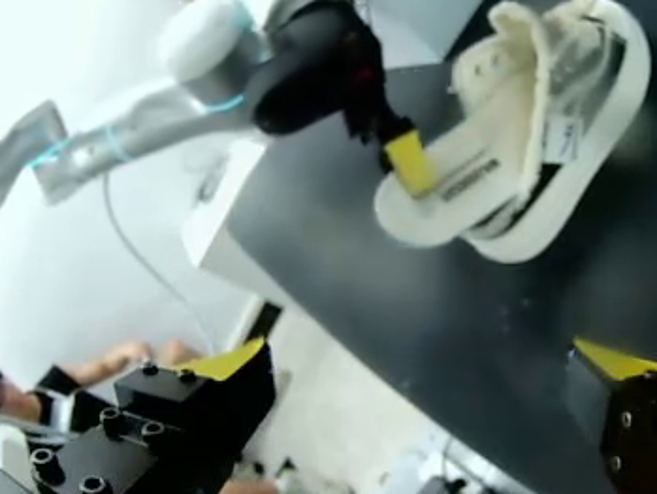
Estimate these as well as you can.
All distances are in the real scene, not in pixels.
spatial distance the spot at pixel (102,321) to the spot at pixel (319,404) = 3.3ft
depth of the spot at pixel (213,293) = 5.8ft
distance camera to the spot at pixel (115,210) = 4.8ft
